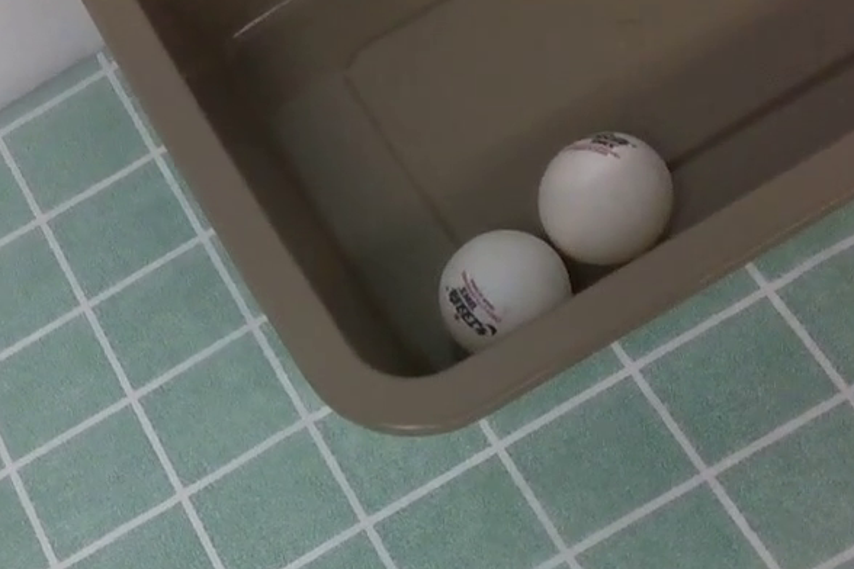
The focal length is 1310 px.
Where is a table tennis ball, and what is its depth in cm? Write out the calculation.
Location: (503, 275)
Edges: (442, 314), (552, 249)
Size in pixels = √((552 − 442)² + (314 − 249)²) = 128 px
Physical size ≈ 3.9 cm
Distance = focal length × physical size / size in pixels = 1310 × 3.9 / 128 = 39.9 cm
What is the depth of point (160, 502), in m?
0.429
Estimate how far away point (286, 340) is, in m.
0.341
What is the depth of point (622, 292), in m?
0.323
